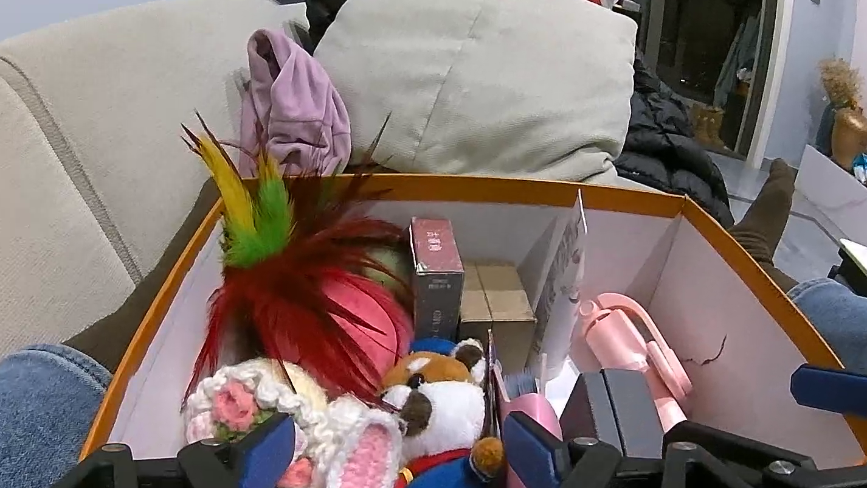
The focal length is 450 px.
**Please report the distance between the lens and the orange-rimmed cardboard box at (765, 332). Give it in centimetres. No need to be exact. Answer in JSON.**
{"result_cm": 19}

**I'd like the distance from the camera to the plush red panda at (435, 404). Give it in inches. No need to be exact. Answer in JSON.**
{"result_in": 7}

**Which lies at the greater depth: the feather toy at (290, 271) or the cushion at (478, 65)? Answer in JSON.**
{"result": "cushion"}

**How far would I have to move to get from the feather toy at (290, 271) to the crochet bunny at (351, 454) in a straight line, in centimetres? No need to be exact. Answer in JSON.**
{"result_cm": 11}

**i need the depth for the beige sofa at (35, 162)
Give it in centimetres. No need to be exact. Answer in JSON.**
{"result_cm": 24}

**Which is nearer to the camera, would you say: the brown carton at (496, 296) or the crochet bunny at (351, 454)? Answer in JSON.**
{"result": "crochet bunny"}

